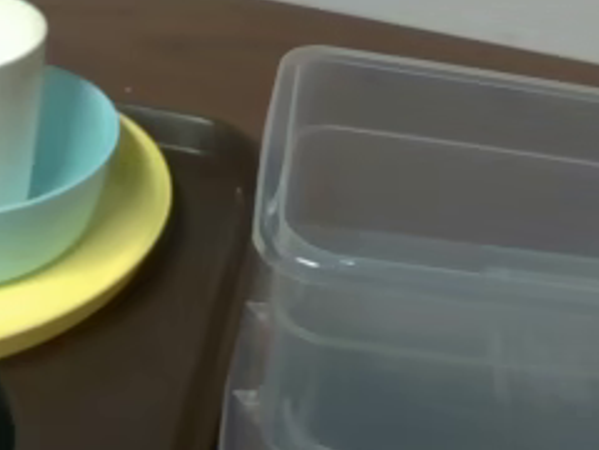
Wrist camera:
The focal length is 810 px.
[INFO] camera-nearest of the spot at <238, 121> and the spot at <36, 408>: The spot at <36, 408>
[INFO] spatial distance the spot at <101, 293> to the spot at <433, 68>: 6 inches
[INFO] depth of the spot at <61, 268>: 13 inches
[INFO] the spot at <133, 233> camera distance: 14 inches
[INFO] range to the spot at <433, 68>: 12 inches
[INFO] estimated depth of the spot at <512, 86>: 13 inches
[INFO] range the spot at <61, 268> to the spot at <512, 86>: 8 inches
